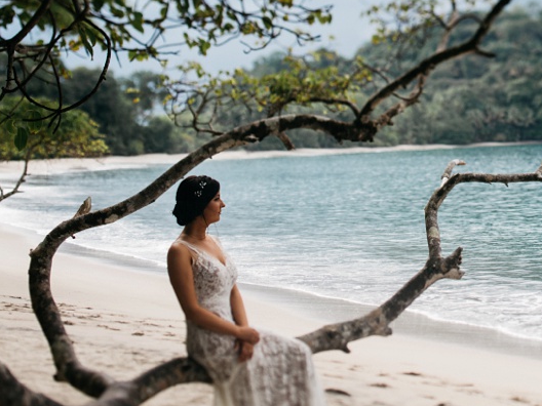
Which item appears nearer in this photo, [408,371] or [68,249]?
[408,371]

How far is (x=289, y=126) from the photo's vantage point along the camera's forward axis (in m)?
4.79

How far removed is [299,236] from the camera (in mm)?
21726

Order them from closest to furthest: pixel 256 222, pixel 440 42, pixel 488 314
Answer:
pixel 440 42
pixel 488 314
pixel 256 222

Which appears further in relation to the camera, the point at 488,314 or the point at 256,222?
the point at 256,222

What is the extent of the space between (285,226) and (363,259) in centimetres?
824

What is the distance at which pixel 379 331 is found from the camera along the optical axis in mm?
5142

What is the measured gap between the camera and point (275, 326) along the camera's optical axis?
9907 millimetres

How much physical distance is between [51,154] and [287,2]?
37.5 m

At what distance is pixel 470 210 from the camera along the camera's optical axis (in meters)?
28.8

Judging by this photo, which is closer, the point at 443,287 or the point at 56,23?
the point at 56,23

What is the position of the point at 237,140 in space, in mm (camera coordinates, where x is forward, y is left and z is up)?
(4821, 212, 402)

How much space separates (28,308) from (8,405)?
6067 mm

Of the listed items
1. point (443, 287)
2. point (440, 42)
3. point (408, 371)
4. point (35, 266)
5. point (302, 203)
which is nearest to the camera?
point (440, 42)

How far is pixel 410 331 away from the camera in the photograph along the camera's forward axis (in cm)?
969

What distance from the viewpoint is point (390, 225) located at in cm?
2393

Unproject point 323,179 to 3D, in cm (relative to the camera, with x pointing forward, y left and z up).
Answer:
(5490, -396, 172)

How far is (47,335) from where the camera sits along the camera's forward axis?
5.03m

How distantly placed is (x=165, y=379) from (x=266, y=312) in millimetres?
6820

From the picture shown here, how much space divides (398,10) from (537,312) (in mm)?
7114

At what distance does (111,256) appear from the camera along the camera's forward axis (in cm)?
1701

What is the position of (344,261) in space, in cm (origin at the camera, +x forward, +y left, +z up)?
(1651, -165, -132)

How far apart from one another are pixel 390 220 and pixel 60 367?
21.1 m
